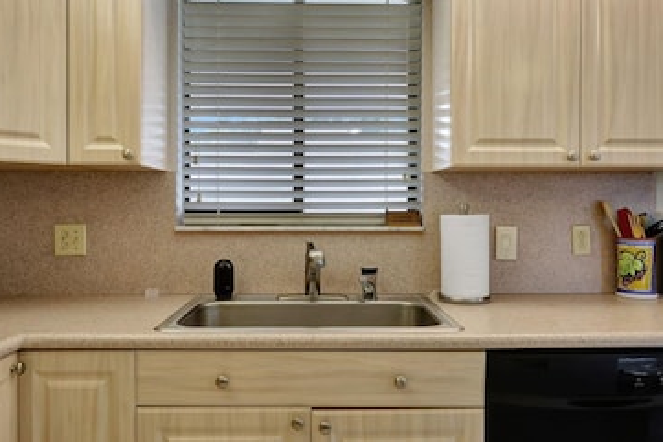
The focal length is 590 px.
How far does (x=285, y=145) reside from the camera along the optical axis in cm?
222

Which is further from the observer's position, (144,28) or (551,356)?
(144,28)

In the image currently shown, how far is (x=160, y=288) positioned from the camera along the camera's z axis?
2128mm

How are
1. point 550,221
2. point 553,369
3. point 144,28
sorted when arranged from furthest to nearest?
point 550,221, point 144,28, point 553,369

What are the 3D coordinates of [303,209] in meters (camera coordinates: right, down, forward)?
(-0.10, -0.04, 2.24)

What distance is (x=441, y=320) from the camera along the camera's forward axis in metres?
1.71

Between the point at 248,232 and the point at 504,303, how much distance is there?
92 cm

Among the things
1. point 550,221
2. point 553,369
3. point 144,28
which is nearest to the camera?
point 553,369

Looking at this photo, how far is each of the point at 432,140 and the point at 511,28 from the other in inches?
18.7

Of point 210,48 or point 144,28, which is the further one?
point 210,48

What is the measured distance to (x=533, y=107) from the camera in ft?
6.01

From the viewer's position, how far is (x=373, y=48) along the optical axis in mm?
2206

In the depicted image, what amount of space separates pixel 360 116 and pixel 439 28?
423mm

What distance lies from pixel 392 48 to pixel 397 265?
0.81m

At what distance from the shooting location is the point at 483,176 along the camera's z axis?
216cm

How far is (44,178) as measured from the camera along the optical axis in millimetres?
2105

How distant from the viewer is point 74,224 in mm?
2109

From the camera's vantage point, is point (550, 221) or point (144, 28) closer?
point (144, 28)

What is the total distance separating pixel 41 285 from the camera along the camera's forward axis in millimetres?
2113

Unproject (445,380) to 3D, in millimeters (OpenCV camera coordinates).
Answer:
(287, 401, 1497)

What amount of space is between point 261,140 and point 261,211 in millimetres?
269

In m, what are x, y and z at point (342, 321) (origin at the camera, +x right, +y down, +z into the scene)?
(0.04, 0.34, 2.04)

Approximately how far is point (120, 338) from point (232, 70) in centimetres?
112
